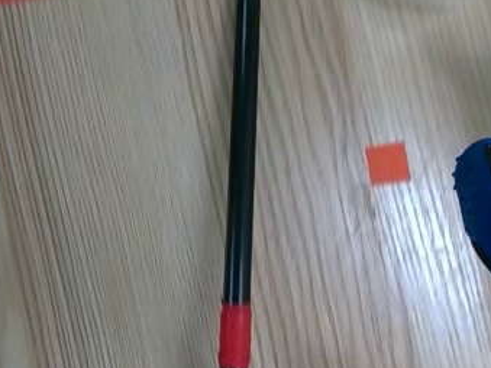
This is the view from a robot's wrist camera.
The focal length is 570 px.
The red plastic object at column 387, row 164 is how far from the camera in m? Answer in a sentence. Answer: The depth is 0.270 m.
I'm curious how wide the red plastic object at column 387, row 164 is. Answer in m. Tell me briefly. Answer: About 0.020 m across.
